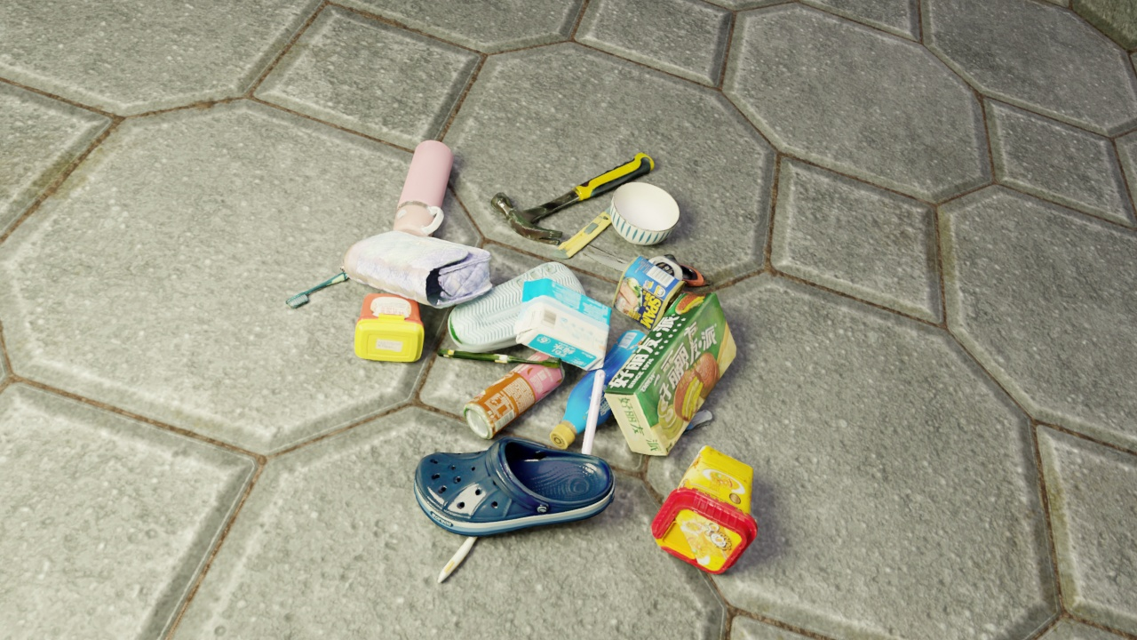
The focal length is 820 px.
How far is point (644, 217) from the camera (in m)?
1.340
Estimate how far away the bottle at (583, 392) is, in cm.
114.8
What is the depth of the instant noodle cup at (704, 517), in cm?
105.4
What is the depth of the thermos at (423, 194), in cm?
129.5
